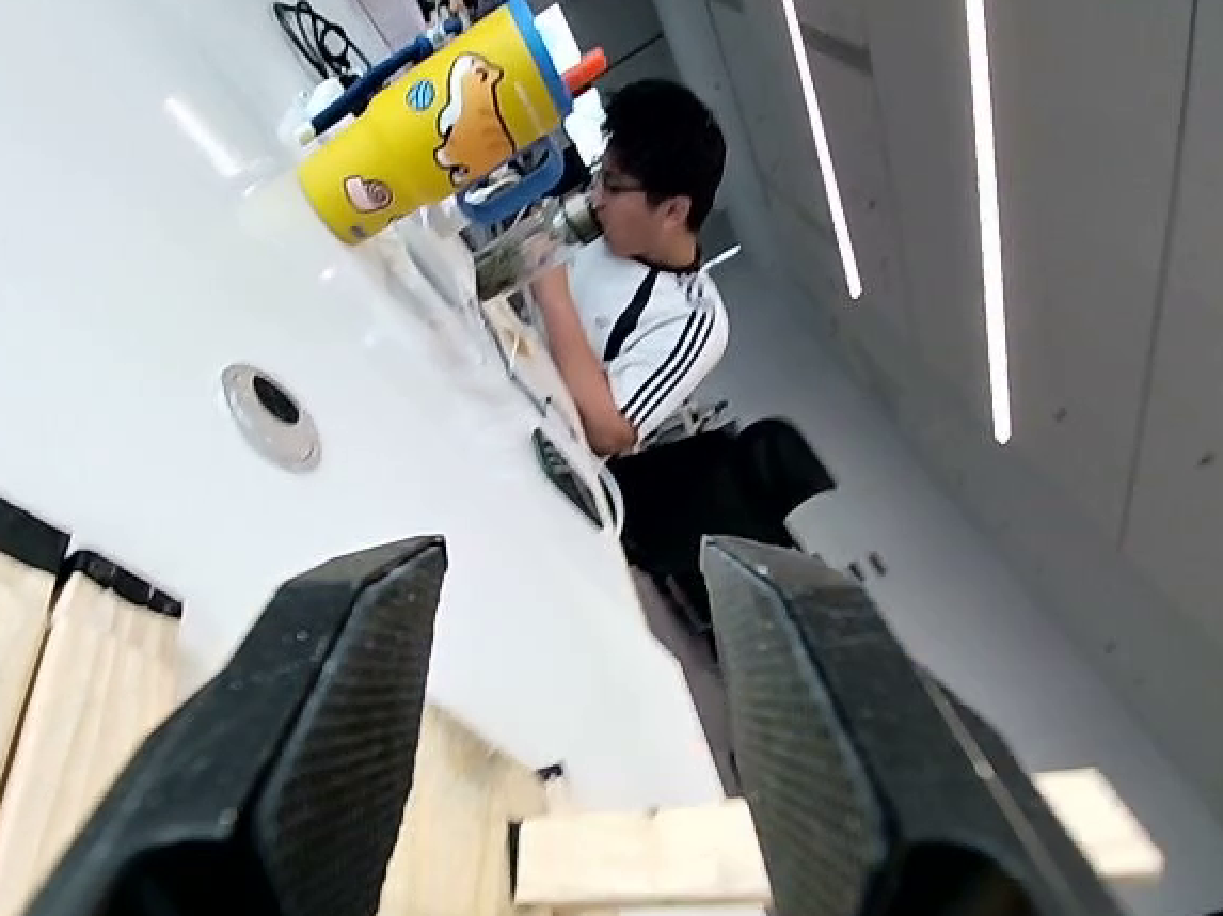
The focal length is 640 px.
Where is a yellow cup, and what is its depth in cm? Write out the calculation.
Location: (483, 97)
Opposite edges: (323, 217), (546, 51)
Size in the image = √((546 - 323)² + (217 - 51)²) = 278 px
Physical size ≈ 20.1 cm
Distance from the camera = focal length · physical size / size in the image = 640 · 20.1 / 278 = 46.3 cm
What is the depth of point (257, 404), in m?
0.302
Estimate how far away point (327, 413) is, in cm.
36.4
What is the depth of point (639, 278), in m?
1.201
